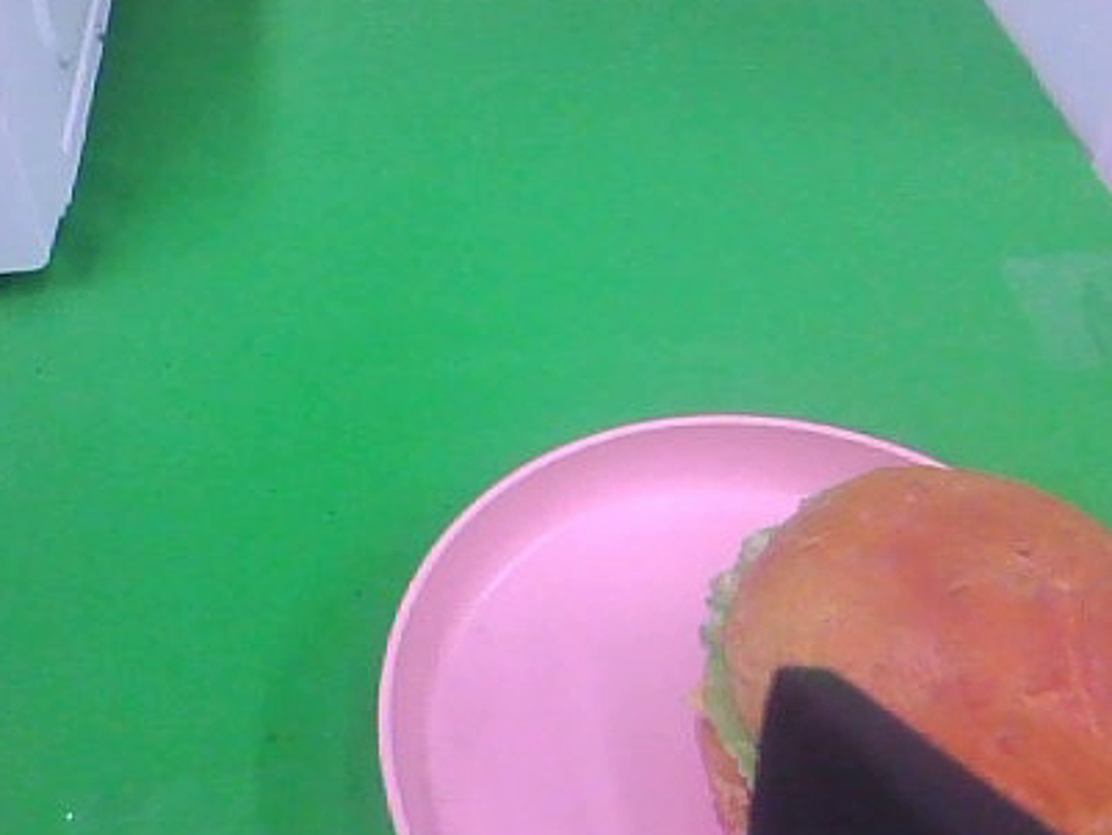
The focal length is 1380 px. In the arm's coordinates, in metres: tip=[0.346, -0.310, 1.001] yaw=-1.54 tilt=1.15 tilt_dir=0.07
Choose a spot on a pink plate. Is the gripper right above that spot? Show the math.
Pink plate: at (587, 725)
Going straight down, the gripper lands: below the picture
Offset right in the picture: about 0.050 m
Offset up in the picture: about 0.149 m
Picture right, in the arm's axes = (cos(yaw), sin(yaw)) = (cos(-1.54), sin(-1.54)) = (0.031, -1.000)
Picture up, in the arm's axes = (-sin(yaw), cos(yaw)) = (1.000, 0.031)
Move = offset right * picture right + offset up * picture up = 0.050 * (0.031, -1.000) + 0.149 * (1.000, 0.031) = (0.151, -0.045) m
Goal = tip + move = (0.346, -0.310) + (0.151, -0.045) = (0.497, -0.355) m
Distance to move = sqrt(0.151^2 + (-0.045)^2) = 0.158 m
Lined up (within 0.02 m)? 0.158 >= 0.02, so no
